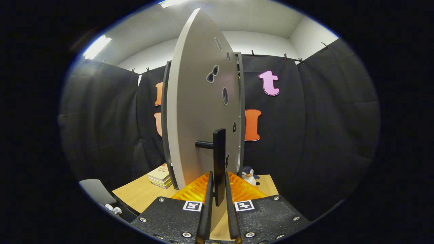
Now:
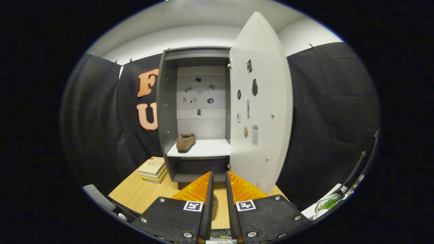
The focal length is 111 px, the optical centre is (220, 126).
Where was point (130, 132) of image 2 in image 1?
[148, 138]
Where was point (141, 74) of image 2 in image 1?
[158, 83]
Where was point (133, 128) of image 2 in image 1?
[150, 135]
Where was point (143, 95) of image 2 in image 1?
[159, 104]
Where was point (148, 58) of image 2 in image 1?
[162, 68]
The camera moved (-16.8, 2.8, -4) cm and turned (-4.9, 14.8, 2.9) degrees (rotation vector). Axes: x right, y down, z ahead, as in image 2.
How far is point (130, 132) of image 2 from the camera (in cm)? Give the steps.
Match in image 1: (148, 138)
Lens distortion: too large to triangulate
Depth by eye ≈ 86.8 cm
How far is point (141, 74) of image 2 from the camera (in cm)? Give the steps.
Match in image 1: (158, 83)
Lens distortion: too large to triangulate
Depth by eye ≈ 78.4 cm
